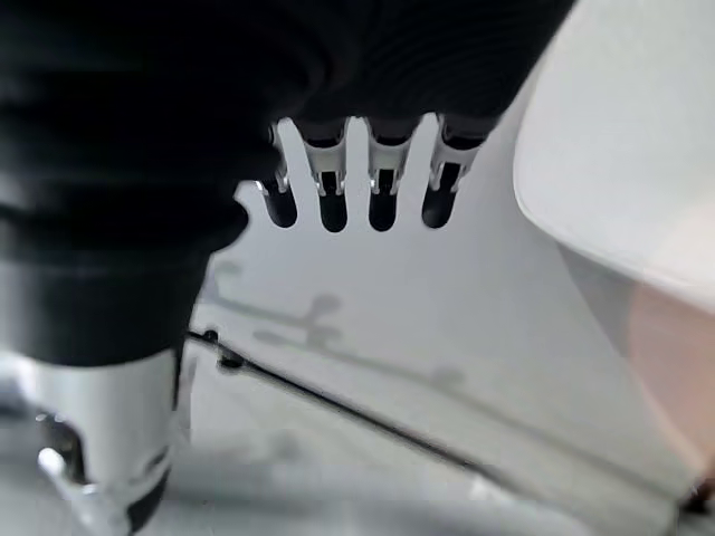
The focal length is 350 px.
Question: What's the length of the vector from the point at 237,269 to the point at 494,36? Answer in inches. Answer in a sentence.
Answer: Measured point to point, the point at 237,269 and the point at 494,36 are 23.5 in apart.

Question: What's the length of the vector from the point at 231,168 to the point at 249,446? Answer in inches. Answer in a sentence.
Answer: Measured point to point, the point at 231,168 and the point at 249,446 are 28.6 in apart.

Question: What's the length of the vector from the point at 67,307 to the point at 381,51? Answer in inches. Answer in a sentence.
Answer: Measured point to point, the point at 67,307 and the point at 381,51 are 2.9 in apart.

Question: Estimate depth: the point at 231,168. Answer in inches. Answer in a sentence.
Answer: The estimated depth of the point at 231,168 from the camera is 2.5 in.

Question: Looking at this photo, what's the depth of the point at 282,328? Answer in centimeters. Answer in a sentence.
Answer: The camera is separated from the point at 282,328 by 62.7 cm.

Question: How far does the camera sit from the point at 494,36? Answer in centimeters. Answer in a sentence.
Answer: From the lens, the point at 494,36 is about 6.6 cm away.

